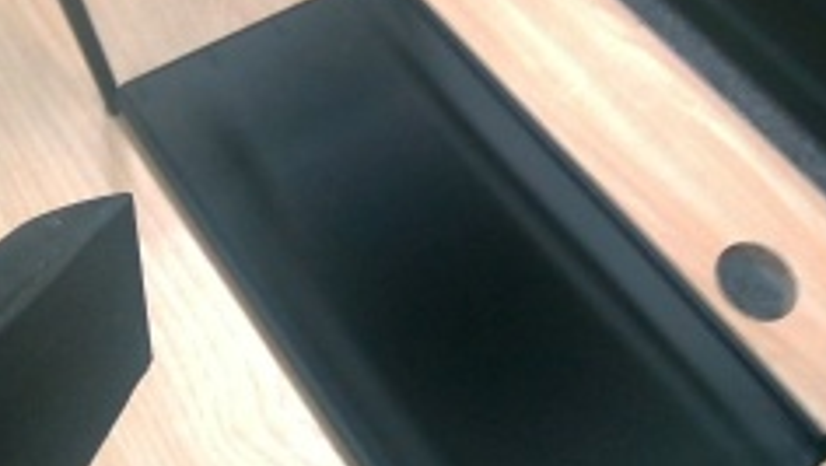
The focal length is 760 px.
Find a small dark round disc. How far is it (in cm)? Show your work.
Location: (757, 278)
Edge pixels: (726, 250), (785, 309)
Apparent size = sqrt((785 - 726)^2 + (309 - 250)^2) = 83 px
Real size: about 4.6 cm
Distance = focal length * real size / apparent size = 760 * 4.6 / 83 = 42.1 cm
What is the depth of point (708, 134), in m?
0.479
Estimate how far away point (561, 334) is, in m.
0.392
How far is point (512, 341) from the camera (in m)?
0.387
